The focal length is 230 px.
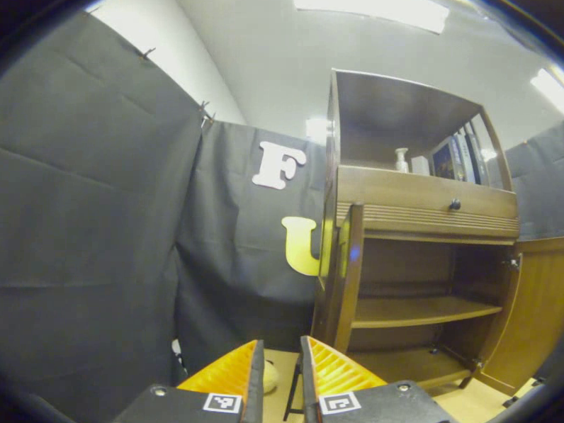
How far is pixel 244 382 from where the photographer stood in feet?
0.20

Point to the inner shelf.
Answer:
(414,311)

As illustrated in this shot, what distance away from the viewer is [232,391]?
0.05m

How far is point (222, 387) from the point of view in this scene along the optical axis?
55 millimetres

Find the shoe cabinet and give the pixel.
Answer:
(414, 208)

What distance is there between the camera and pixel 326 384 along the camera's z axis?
0.191 feet

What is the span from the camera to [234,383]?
0.190 feet
